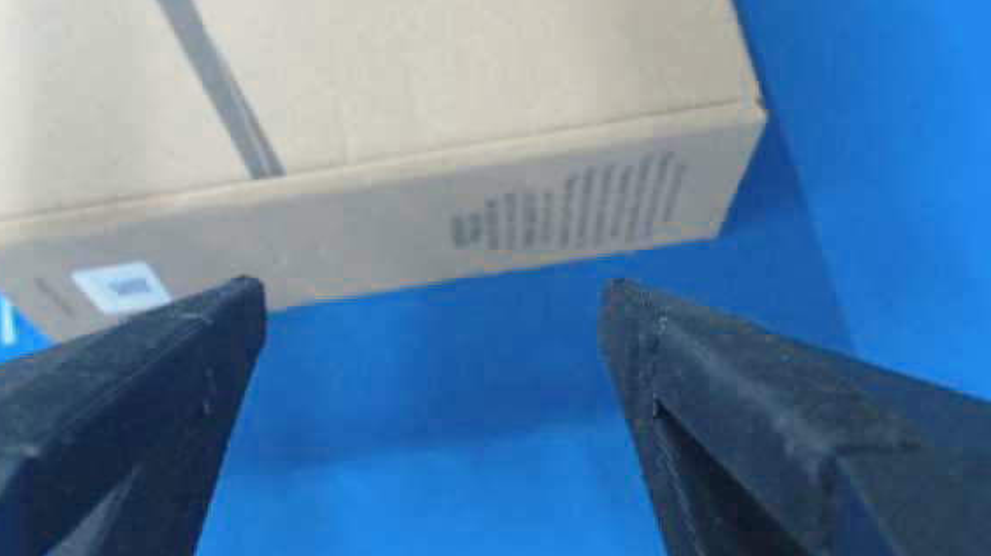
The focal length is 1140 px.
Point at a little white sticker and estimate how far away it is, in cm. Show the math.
Pixel: (125, 285)
Edge pixels: (86, 295), (161, 283)
Apparent span = √((161 - 86)² + (295 - 283)²) = 76 px
Actual span ≈ 2.1 cm
Distance = focal length × actual span / apparent span = 1140 × 2.1 / 76 = 31.5 cm
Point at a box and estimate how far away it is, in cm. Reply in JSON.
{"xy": [324, 58], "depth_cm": 29.6}
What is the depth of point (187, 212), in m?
0.285
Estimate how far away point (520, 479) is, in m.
0.321
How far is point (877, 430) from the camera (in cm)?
9.1
